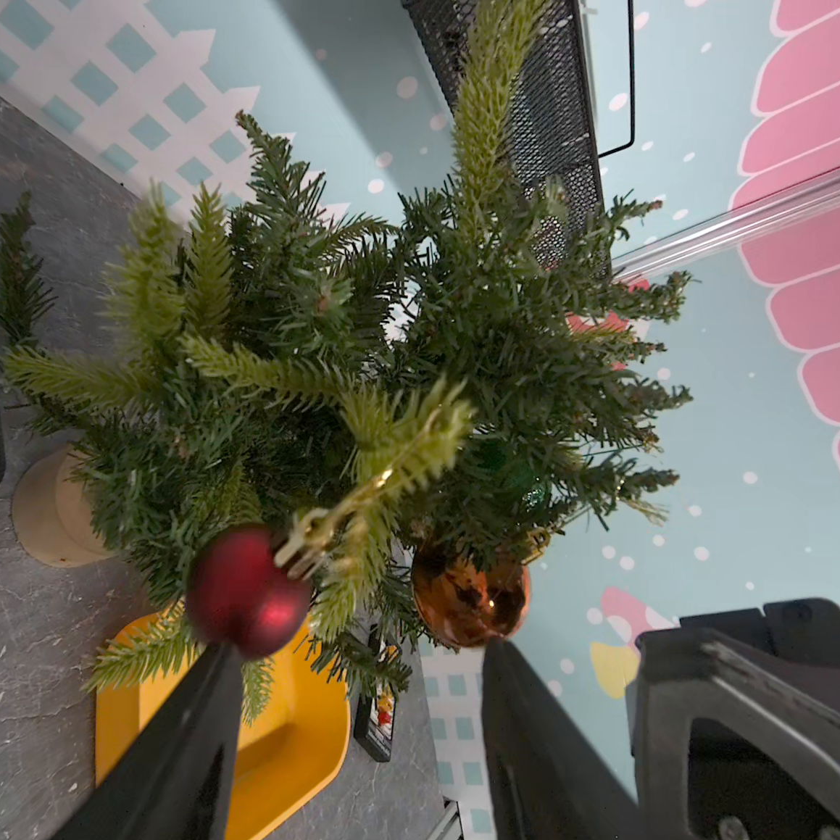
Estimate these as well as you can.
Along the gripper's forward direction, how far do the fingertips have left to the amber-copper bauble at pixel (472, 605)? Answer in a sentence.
Looking down the gripper's axis, the fingertips are behind the amber-copper bauble at pixel (472, 605) by 0.070 m.

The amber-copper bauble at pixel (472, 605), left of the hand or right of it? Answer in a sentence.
In the photo, the amber-copper bauble at pixel (472, 605) is found to the right of the gripper.

